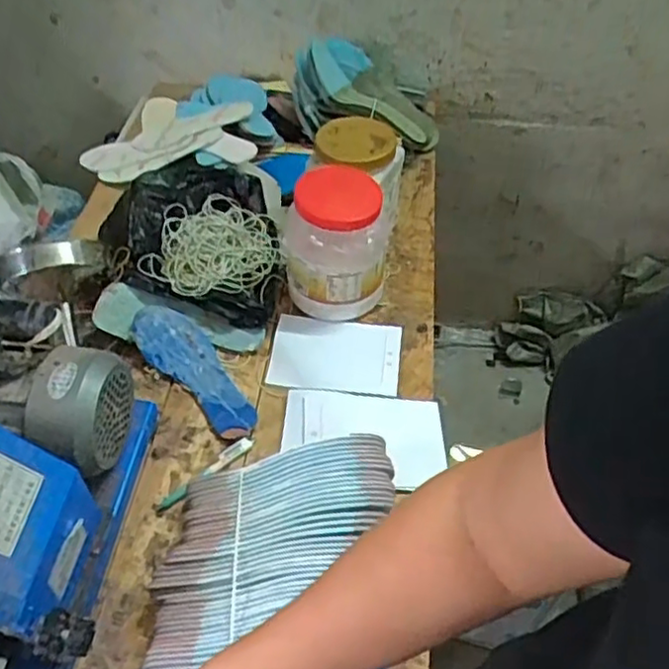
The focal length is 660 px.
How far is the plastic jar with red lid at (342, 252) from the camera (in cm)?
93.8
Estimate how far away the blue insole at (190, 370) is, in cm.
89.5
